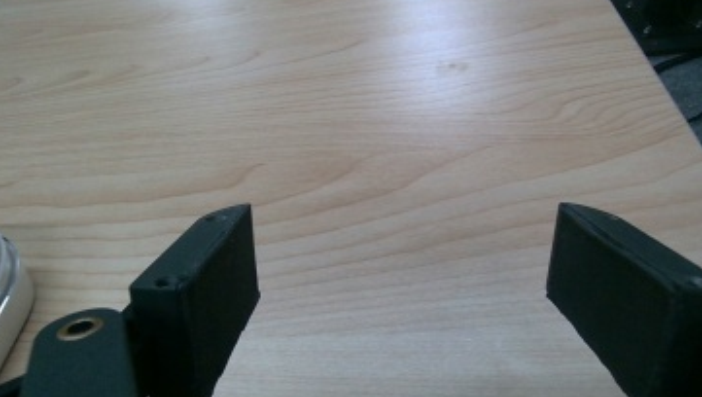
* **the spot at pixel (564,287) z distance from camera:** 88 mm.
* **distance from the spot at pixel (597,314) to the spot at pixel (461,366):** 71 mm.
* **3D dist the spot at pixel (504,382) to the spot at pixel (564,287):** 62 mm.
* **the spot at pixel (500,226) depth estimate:** 169 mm.
